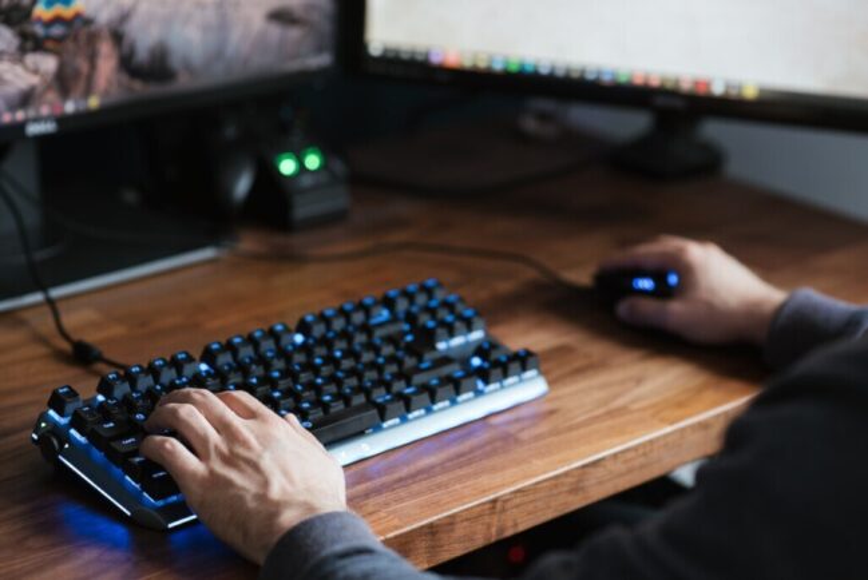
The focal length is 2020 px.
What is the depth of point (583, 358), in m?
1.79
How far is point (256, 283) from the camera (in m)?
1.90
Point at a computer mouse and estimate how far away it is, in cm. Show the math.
Pixel: (635, 283)
Edges: (594, 285), (680, 282)
Apparent size = √((680 - 594)² + (285 - 282)²) = 86 px
Physical size ≈ 7.9 cm
Depth = focal length × physical size / apparent size = 2020 × 7.9 / 86 = 185.6 cm
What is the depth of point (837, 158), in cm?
231.7
